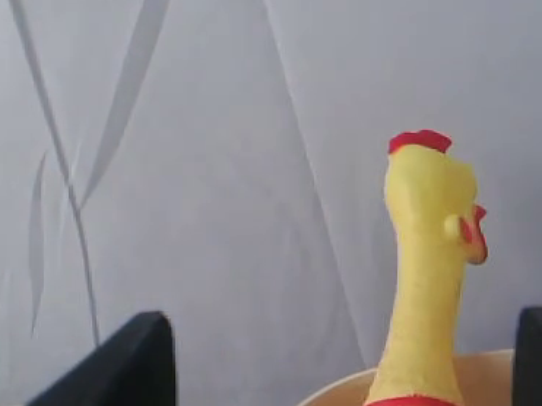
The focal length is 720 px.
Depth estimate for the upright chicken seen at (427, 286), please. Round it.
0.29 m

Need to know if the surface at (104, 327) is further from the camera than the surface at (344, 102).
yep

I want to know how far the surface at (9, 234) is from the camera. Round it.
0.48 m

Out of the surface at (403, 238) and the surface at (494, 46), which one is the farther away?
the surface at (494, 46)

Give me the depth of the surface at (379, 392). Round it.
0.26 m

